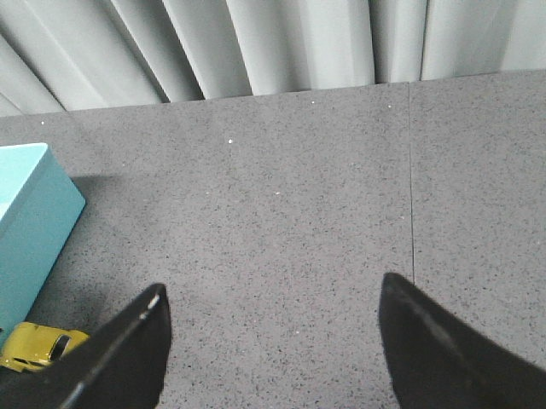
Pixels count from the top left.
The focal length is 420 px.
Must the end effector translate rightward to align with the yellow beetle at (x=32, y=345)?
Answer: no
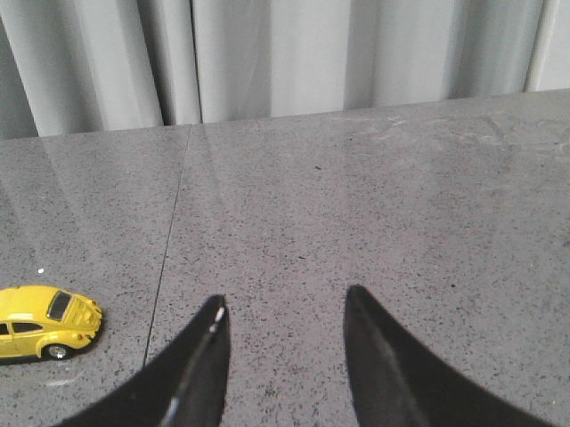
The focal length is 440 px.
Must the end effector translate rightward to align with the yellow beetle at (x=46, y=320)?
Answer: no
